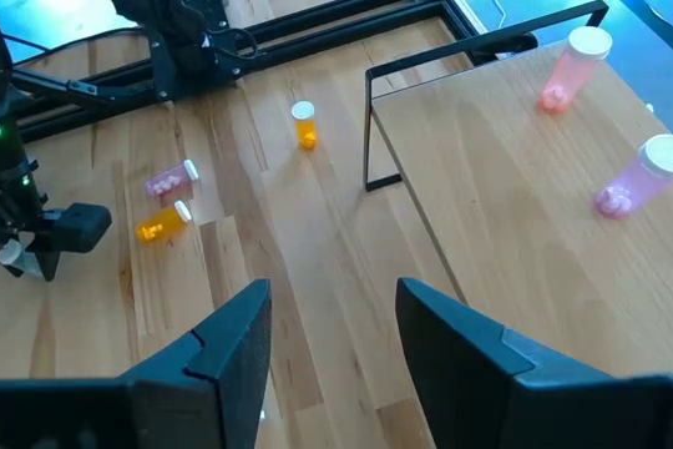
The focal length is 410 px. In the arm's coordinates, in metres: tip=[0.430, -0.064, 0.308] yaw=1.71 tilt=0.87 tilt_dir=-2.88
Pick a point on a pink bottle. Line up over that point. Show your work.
Pink bottle: pixel (588, 45)
Going straight down, the gripper lands at: (361, 404)
Error right in the picture ≈ 0.169 m
Error up in the picture ≈ 0.200 m
Picture right, in the arm's axes = (cos(yaw), sin(yaw)) = (cos(1.71), sin(1.71)) = (-0.139, 0.990)
Picture up, in the arm's axes = (-sin(yaw), cos(yaw)) = (-0.990, -0.139)
Move = error right · picture right + error up · picture up = 0.169 · (-0.139, 0.990) + 0.200 · (-0.990, -0.139) = (-0.221, 0.140) m
New position = tip + move = (0.430, -0.064) + (-0.221, 0.140) = (0.209, 0.076) m
Distance to move = √((-0.221)² + 0.140²) = 0.262 m
Lined up before moving (within 0.02 m)? 0.262 ≥ 0.02, so no
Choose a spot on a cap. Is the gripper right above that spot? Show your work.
Cap: pixel (666, 150)
Going straight down, the gripper lands at: (361, 404)
Error right in the picture ≈ 0.184 m
Error up in the picture ≈ 0.113 m
Picture right, in the arm's axes = (cos(yaw), sin(yaw)) = (cos(1.71), sin(1.71)) = (-0.139, 0.990)
Picture up, in the arm's axes = (-sin(yaw), cos(yaw)) = (-0.990, -0.139)
Move = error right · picture right + error up · picture up = 0.184 · (-0.139, 0.990) + 0.113 · (-0.990, -0.139) = (-0.137, 0.166) m
New position = tip + move = (0.430, -0.064) + (-0.137, 0.166) = (0.293, 0.102) m
Distance to move = √((-0.137)² + 0.166²) = 0.215 m
Lined up (within 0.02 m)? 0.215 ≥ 0.02, so no
